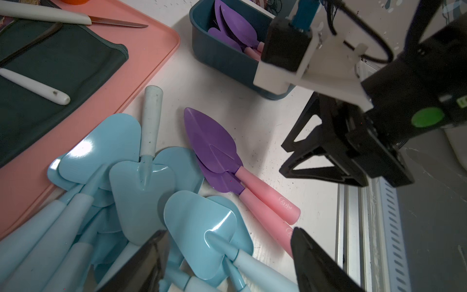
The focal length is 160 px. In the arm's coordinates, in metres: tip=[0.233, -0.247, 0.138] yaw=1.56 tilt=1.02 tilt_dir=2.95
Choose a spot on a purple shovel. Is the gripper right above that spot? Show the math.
Purple shovel: pixel (213, 144)
Spot straight below the gripper: (204, 240)
Offset right in the picture ≈ 0.003 m
Offset up in the picture ≈ 0.114 m
Picture right, in the arm's axes = (cos(yaw), sin(yaw)) = (cos(1.56), sin(1.56)) = (0.011, 1.000)
Picture up, in the arm's axes = (-sin(yaw), cos(yaw)) = (-1.000, 0.011)
Move = offset right × picture right + offset up × picture up = 0.003 × (0.011, 1.000) + 0.114 × (-1.000, 0.011) = (-0.114, 0.004) m
New position = tip + move = (0.233, -0.247) + (-0.114, 0.004) = (0.119, -0.243) m
Length of the move = √((-0.114)² + 0.004²) = 0.114 m
Lined up (within 0.02 m)? 0.114 ≥ 0.02, so no
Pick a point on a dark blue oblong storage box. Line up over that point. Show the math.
Dark blue oblong storage box: pixel (216, 54)
Spot straight below the gripper: (204, 240)
Offset right in the picture ≈ -0.003 m
Offset up in the picture ≈ 0.277 m
Picture right, in the arm's axes = (cos(yaw), sin(yaw)) = (cos(1.56), sin(1.56)) = (0.011, 1.000)
Picture up, in the arm's axes = (-sin(yaw), cos(yaw)) = (-1.000, 0.011)
Move = offset right × picture right + offset up × picture up = -0.003 × (0.011, 1.000) + 0.277 × (-1.000, 0.011) = (-0.277, 0.000) m
New position = tip + move = (0.233, -0.247) + (-0.277, 0.000) = (-0.044, -0.247) m
Length of the move = √((-0.277)² + 0.000²) = 0.277 m
Lined up to begin with (within 0.02 m)? 0.277 ≥ 0.02, so no
